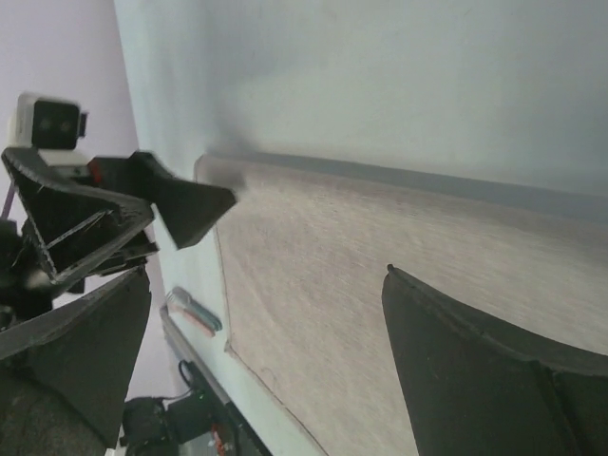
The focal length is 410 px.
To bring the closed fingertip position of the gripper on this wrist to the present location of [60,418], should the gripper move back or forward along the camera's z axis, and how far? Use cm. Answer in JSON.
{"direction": "back", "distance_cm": 6.9}

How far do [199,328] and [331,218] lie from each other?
15.63 inches

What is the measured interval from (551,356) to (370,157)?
0.514ft

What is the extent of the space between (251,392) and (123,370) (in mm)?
389

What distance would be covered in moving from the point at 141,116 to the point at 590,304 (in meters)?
0.656

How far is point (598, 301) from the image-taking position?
0.471 feet

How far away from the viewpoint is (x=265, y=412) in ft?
1.471

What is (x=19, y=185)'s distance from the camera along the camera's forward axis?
25.4cm

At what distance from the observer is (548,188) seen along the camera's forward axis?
0.149 m

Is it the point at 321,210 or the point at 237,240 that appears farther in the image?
the point at 237,240

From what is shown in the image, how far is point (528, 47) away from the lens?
14.4 cm

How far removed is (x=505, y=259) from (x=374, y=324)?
0.326ft

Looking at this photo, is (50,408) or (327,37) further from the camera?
(327,37)

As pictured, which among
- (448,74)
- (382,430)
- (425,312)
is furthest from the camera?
(382,430)

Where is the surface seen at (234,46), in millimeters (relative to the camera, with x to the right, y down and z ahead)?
(-57, -146, 324)

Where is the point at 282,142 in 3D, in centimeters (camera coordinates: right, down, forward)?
(-1.6, -6.2, 29.3)

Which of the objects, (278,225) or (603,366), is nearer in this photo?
(603,366)

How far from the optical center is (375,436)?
0.272 metres

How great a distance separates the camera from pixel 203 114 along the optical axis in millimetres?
409

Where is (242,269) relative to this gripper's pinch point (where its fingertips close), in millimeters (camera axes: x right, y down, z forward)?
(-48, 25, 261)

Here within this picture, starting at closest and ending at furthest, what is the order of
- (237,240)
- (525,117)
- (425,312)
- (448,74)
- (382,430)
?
1. (425,312)
2. (525,117)
3. (448,74)
4. (382,430)
5. (237,240)

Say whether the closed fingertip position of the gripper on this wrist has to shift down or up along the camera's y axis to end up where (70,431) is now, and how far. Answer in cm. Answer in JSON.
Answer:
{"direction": "down", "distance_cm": 2.8}

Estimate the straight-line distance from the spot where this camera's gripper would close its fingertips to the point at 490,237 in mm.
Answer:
93

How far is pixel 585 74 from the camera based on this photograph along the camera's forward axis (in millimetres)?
133

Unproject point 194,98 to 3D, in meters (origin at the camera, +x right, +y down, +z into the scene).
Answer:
(-0.116, -0.137, 0.423)

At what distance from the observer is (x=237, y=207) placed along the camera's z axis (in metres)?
0.385

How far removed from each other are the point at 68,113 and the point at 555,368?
1.193 ft
